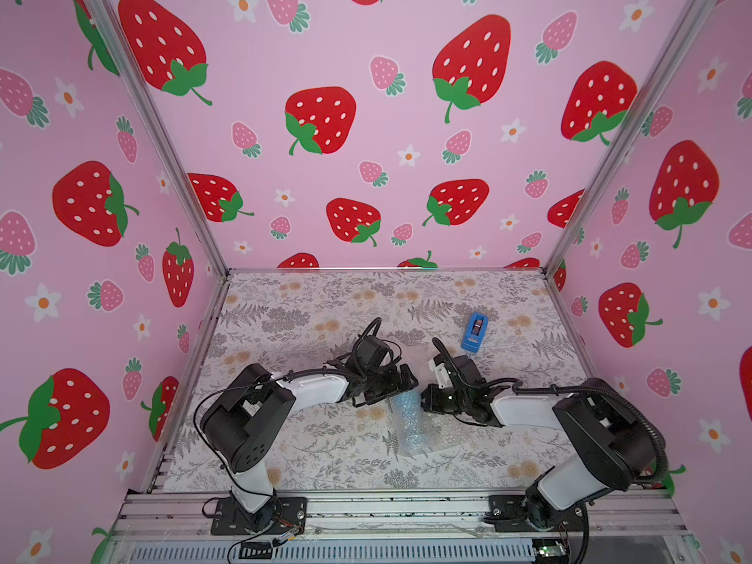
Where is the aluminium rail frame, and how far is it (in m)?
(356, 514), 0.770 m
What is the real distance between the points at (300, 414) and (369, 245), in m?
0.607
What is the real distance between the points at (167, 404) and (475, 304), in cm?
96.9
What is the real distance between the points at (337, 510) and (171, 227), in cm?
87.3
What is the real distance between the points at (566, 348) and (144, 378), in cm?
116.0
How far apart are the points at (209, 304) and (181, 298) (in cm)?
18.7
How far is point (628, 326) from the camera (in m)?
0.890
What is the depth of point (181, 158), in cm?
95.0
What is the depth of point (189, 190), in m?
1.006
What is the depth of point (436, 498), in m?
0.789
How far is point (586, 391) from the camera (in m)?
0.530
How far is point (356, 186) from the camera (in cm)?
102.4
